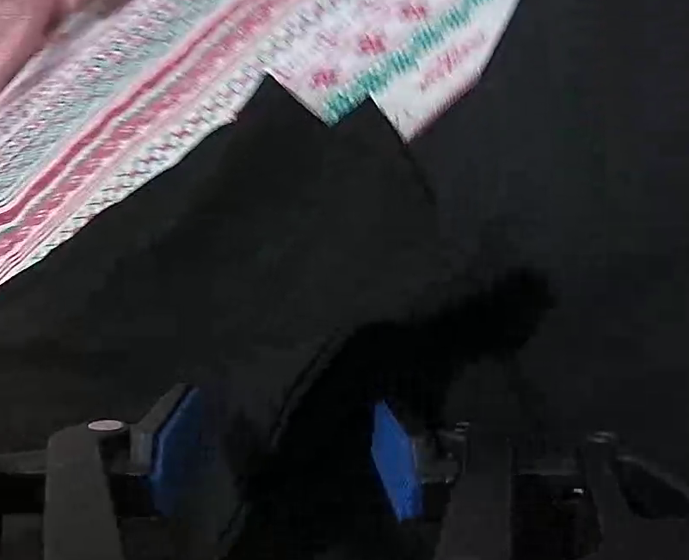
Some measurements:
Prompt: Guess how far the spot at (194,58) is from the lens.
[1] 15.1cm
[2] 32.1cm
[3] 7.1cm
[4] 68.0cm
Response: [2]

Prompt: Guess how far the spot at (188,134) is from the lens.
[1] 45.8cm
[2] 11.4cm
[3] 18.1cm
[4] 28.8cm
Response: [4]

Prompt: Guess how far the spot at (46,23) is from the lens.
[1] 8.5cm
[2] 36.0cm
[3] 17.5cm
Response: [2]

Prompt: Guess how far the spot at (292,11) is from the lens.
[1] 30.8cm
[2] 59.9cm
Response: [1]

Prompt: Guess how far the spot at (224,67) is from the lens.
[1] 55.9cm
[2] 102.1cm
[3] 30.6cm
[4] 186.5cm
Response: [3]

Prompt: Guess how far the spot at (39,164) is from the lens.
[1] 32.7cm
[2] 103.5cm
[3] 58.2cm
[4] 18.4cm
Response: [1]

Prompt: Guess how far the spot at (259,40) is from the lens.
[1] 30.5cm
[2] 59.1cm
Response: [1]

Prompt: Let me check the distance from the spot at (259,40) to the spot at (292,11).
[1] 5.0cm
[2] 2.3cm
Response: [2]

